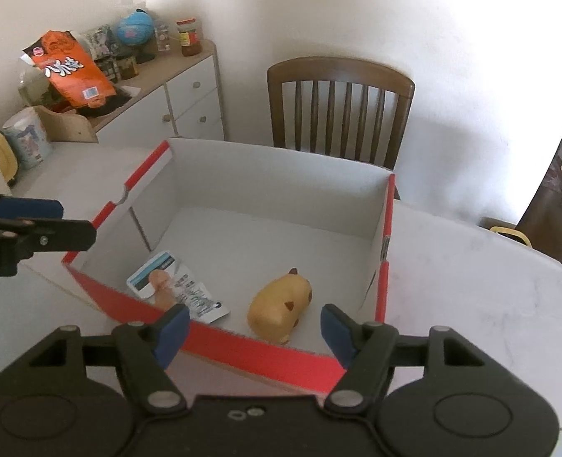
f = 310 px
How far does point (434, 38) lie from the point of view of this shot?
a. 123.3 centimetres
b. 359.7 centimetres
c. 210.6 centimetres
d. 72.2 centimetres
Answer: d. 72.2 centimetres
How far does point (336, 127) lie from the point of view of this shot?
a. 101.8 centimetres
b. 31.1 centimetres
c. 56.3 centimetres
Answer: a. 101.8 centimetres
How far does point (25, 58) lie from the point of view of this shot?
a. 67.8 centimetres
b. 47.6 centimetres
Answer: b. 47.6 centimetres
How far does point (52, 196) lie from the point of view of this shot?
a. 89.9 centimetres
b. 47.5 centimetres
Answer: b. 47.5 centimetres
How far does point (416, 95) lie from the point of view of this shot?
a. 138.7 centimetres
b. 88.3 centimetres
Answer: b. 88.3 centimetres
How far does point (108, 331) lie from the point of view of this shot?
a. 4.8 centimetres
b. 8.9 centimetres
c. 30.2 centimetres
d. 16.4 centimetres
Answer: c. 30.2 centimetres
If you stretched a string from point (108, 331) straight to point (416, 95), how long would it be?
a. 50.9 centimetres
b. 25.0 centimetres
c. 12.3 centimetres
d. 103.4 centimetres
Answer: d. 103.4 centimetres
Would point (128, 29) be more than 40 centimetres from the camera in this shot?
a. Yes
b. No
Answer: a. Yes
